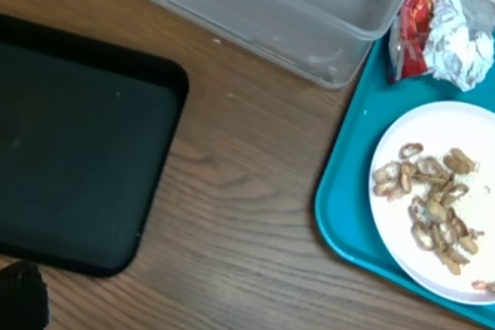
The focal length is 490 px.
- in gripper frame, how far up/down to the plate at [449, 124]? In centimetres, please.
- Down by 14.0 cm
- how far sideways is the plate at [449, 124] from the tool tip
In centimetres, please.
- Right by 16.8 cm
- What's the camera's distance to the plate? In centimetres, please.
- 47.2 cm
